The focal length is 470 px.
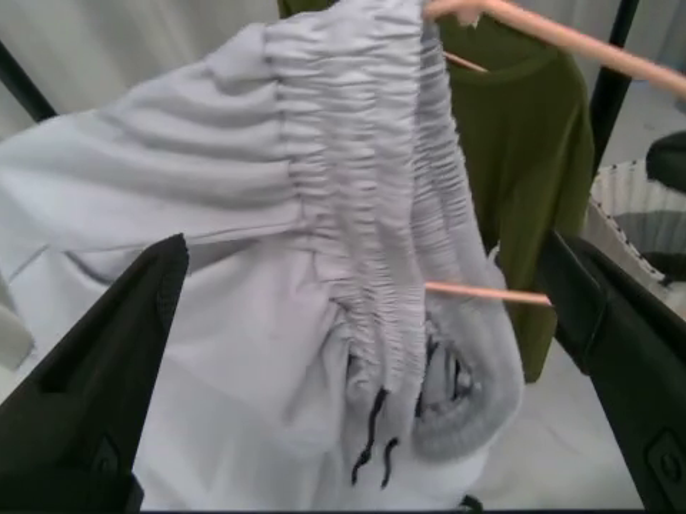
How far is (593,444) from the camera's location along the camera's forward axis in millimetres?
1057

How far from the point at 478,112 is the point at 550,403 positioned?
0.849 meters

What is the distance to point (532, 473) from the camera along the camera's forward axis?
41.11 inches

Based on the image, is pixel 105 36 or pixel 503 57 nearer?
pixel 503 57

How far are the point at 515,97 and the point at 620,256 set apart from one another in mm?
508

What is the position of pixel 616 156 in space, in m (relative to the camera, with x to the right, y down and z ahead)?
(0.854, -0.317, 1.492)

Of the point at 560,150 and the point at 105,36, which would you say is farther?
the point at 105,36

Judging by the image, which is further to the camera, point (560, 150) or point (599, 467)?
point (599, 467)

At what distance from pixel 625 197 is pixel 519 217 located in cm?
54.6

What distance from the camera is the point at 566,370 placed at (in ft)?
3.755

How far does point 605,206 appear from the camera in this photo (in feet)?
3.231

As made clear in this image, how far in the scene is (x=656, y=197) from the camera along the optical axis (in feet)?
3.187

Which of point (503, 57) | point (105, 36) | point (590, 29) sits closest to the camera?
point (503, 57)

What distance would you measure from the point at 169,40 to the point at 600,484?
4.261ft

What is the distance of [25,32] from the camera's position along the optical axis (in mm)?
797

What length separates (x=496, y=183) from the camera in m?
0.595

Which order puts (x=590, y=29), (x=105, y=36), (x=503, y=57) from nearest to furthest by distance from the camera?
(x=503, y=57), (x=105, y=36), (x=590, y=29)

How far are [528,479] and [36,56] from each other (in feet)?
4.363

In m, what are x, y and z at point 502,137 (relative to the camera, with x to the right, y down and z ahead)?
(0.181, -0.138, 0.543)

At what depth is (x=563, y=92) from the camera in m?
0.461

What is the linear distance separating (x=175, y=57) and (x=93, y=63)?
0.517 ft

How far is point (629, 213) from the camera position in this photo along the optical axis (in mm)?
1013

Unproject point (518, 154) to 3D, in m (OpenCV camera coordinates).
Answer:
(0.200, -0.119, 0.546)
